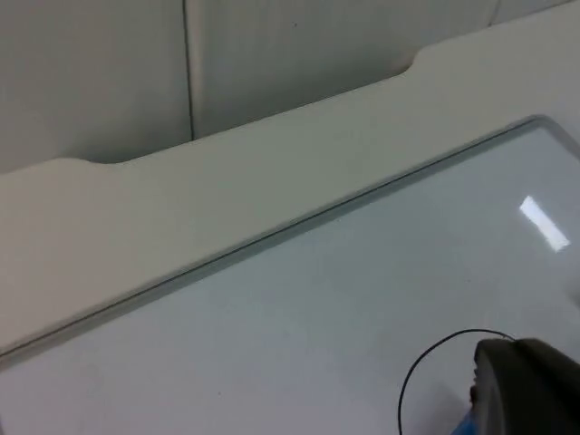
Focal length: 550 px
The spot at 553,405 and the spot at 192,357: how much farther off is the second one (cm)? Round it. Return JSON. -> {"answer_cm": 33}
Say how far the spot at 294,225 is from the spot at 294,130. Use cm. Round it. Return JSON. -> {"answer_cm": 12}
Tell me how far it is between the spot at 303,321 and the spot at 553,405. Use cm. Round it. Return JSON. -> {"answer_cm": 36}
